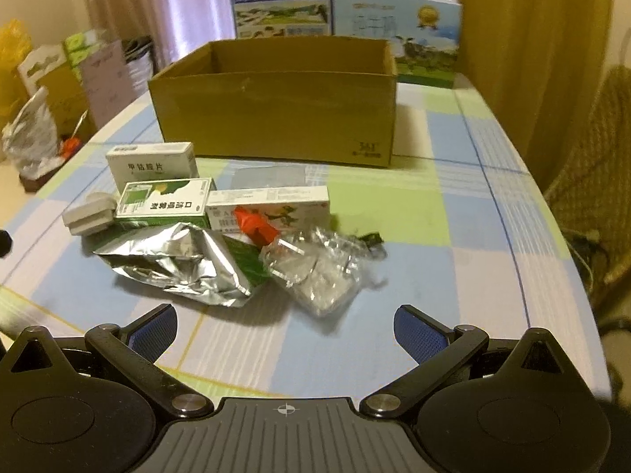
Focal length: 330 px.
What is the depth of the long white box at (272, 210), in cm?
34.4
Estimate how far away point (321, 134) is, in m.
0.42
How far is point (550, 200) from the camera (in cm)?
78.3
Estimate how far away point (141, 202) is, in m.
0.36
